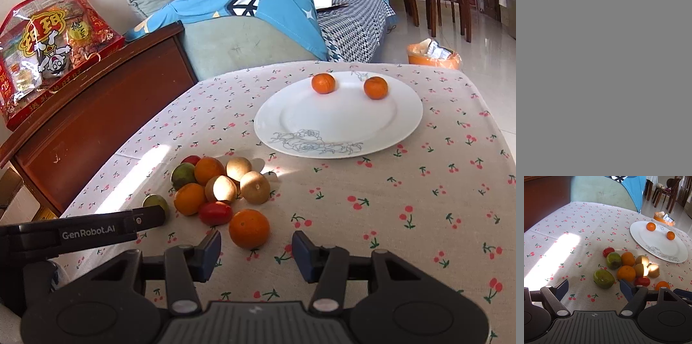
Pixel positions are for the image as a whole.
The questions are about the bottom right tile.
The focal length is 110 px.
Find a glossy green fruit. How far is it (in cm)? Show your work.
Pixel: (603, 278)
Edges: (594, 271), (612, 285)
Size in pixels = √((612 − 594)² + (285 − 271)²) = 23 px
True size ≈ 3.6 cm
Depth = focal length × true size / size in pixels = 110 × 3.6 / 23 = 17.2 cm
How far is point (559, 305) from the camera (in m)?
0.069
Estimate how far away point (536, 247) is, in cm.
22.6
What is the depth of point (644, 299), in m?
0.078
